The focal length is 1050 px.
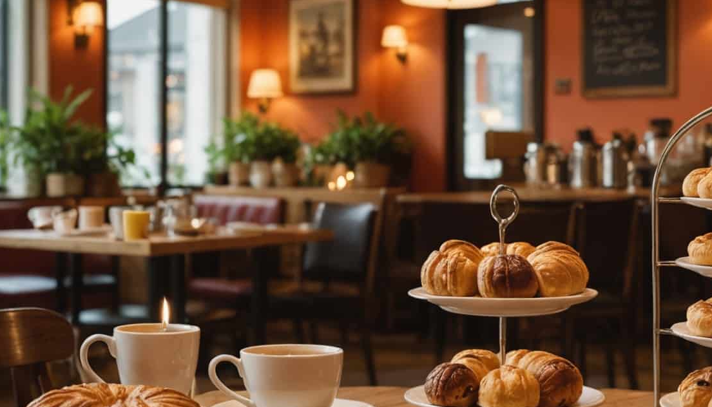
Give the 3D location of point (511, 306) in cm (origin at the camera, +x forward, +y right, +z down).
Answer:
(128, 19, 13)

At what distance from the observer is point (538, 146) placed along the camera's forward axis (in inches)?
242

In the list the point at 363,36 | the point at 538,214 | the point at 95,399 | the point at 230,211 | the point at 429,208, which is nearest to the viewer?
the point at 95,399

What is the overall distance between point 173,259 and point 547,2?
4.26 metres

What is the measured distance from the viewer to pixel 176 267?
4.48 metres

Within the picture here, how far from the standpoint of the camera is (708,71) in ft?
22.4

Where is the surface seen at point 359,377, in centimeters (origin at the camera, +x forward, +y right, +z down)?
(538, 2, 89)

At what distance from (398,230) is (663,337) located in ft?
7.03

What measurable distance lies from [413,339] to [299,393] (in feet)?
18.8

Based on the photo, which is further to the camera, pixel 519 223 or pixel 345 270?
pixel 345 270

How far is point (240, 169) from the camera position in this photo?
8.05 metres

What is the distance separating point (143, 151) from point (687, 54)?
14.0 feet

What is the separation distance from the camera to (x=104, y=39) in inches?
320

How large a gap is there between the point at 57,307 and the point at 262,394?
462 cm

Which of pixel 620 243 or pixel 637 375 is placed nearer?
pixel 620 243

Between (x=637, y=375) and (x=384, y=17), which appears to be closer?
(x=637, y=375)

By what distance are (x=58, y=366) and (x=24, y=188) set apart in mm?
2629

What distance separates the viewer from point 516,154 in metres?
6.63

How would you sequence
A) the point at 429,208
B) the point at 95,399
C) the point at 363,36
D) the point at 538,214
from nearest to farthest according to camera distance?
1. the point at 95,399
2. the point at 538,214
3. the point at 429,208
4. the point at 363,36

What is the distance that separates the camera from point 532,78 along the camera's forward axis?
7880 millimetres

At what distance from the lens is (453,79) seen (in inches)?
326

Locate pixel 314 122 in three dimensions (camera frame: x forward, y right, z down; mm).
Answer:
(8728, -340, -672)

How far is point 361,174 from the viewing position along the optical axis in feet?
25.5
